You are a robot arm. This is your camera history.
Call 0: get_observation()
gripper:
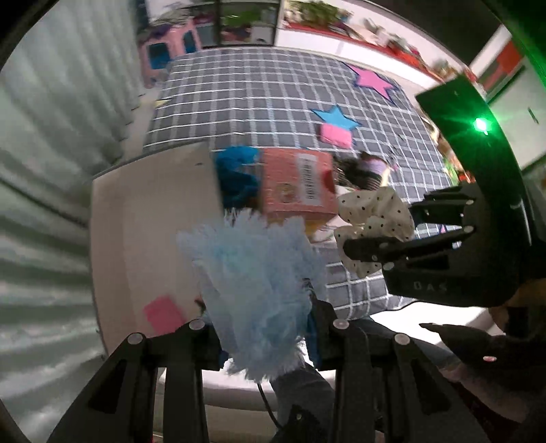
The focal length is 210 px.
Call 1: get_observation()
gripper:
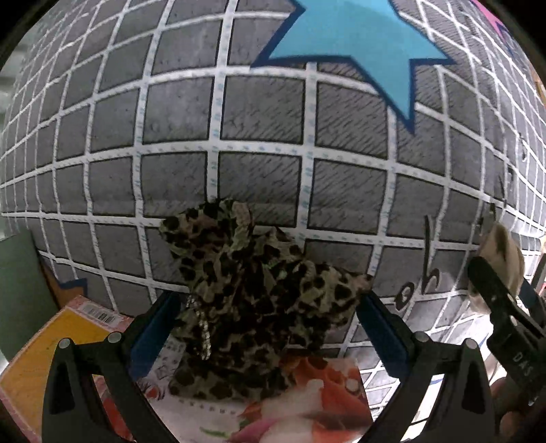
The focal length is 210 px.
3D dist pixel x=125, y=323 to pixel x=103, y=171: 10.9 cm
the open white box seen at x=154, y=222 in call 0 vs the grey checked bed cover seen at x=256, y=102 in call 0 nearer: the open white box
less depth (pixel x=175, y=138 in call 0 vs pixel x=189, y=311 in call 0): pixel x=189, y=311 in call 0
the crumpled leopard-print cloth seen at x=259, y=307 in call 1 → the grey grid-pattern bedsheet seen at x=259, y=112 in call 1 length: 9.2 cm
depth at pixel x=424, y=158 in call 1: 8.9 cm
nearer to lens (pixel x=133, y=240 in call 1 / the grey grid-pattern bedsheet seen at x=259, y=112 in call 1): the grey grid-pattern bedsheet seen at x=259, y=112 in call 1
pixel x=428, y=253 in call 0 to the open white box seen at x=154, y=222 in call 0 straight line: 37.1 cm
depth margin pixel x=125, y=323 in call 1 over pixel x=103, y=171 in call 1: 2.4 cm
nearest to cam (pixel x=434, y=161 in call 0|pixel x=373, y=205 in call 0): pixel x=373, y=205 in call 0
